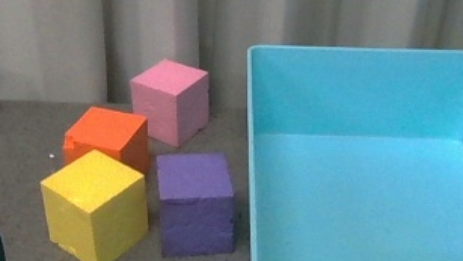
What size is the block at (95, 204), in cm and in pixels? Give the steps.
Real span ≈ 8.3 cm
Edge pixels: (67, 166), (127, 249)
Span in pixels = √((127 − 67)² + (249 − 166)²) = 102 px
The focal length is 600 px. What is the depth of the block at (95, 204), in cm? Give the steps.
Distance = focal length × real span ÷ span in pixels = 600 × 8.3 ÷ 102 = 48.8 cm
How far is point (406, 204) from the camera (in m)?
0.545
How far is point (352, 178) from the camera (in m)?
0.581
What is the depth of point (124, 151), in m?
0.525
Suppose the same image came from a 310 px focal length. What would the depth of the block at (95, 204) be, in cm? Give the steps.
Distance = focal length × real span ÷ span in pixels = 310 × 8.3 ÷ 102 = 25.2 cm
